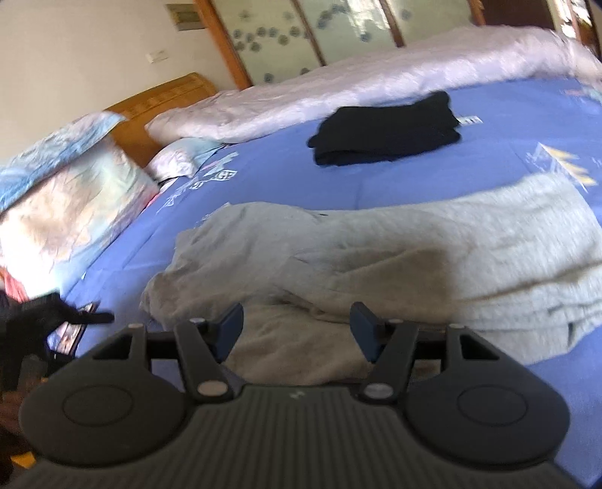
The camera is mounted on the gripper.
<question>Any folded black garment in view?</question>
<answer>Yes</answer>
